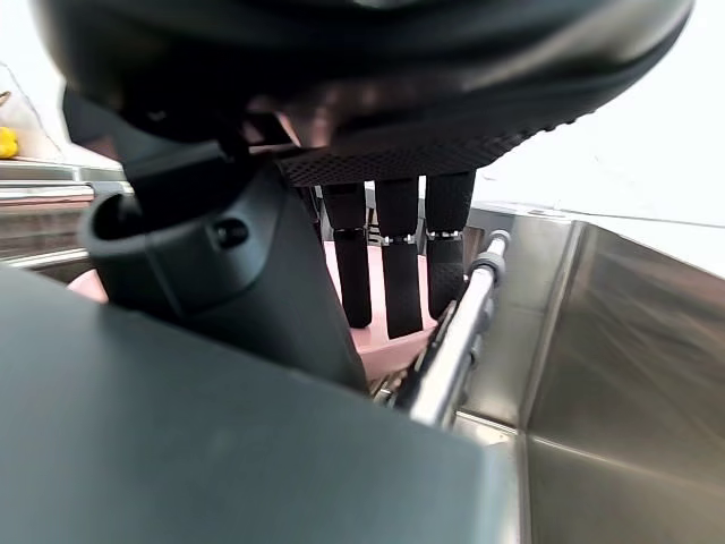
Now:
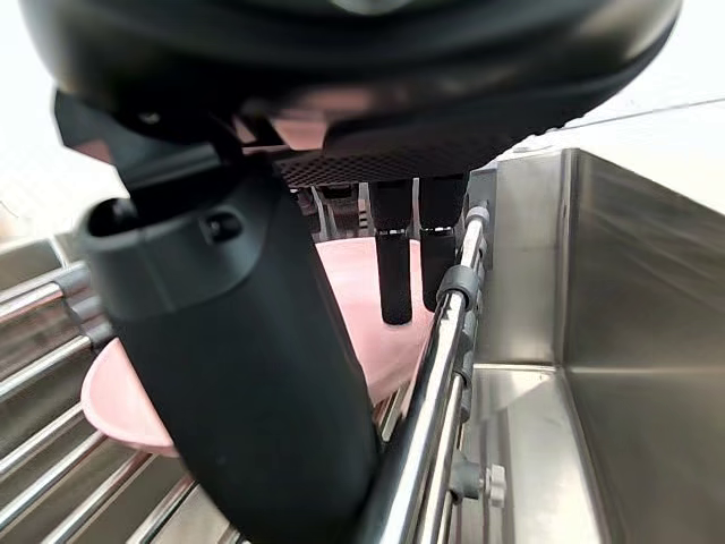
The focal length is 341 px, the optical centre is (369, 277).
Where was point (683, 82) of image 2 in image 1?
[677, 206]
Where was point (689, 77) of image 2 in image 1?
[683, 204]
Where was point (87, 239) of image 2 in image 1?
on the gripper
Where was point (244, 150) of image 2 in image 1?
on the gripper
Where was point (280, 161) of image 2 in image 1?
on the gripper
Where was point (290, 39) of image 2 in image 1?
on the gripper
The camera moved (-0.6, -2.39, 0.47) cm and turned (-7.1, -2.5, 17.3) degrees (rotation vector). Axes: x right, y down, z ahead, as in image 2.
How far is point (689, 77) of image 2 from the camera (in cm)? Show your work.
Match in image 1: (683, 204)
Lens distortion: too large to triangulate
Estimated depth: about 31.7 cm
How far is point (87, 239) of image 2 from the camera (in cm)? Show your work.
Match in image 1: it moves with the camera, so can't triangulate
Estimated depth: about 4.8 cm
